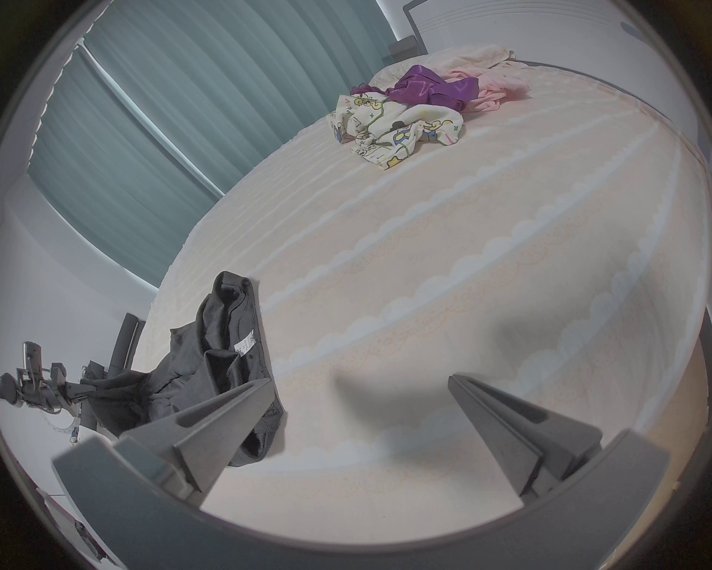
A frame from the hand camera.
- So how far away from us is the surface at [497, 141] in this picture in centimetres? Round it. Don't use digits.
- seventeen centimetres
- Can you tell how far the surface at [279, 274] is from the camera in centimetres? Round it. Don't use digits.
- twenty-two centimetres
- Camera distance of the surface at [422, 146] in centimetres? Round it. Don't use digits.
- twenty-two centimetres
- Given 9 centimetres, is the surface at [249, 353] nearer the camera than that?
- no
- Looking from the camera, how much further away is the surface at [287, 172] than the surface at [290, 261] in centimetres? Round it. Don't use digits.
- twenty-four centimetres
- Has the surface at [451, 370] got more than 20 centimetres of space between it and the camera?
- no
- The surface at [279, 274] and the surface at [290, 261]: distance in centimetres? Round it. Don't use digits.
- two centimetres
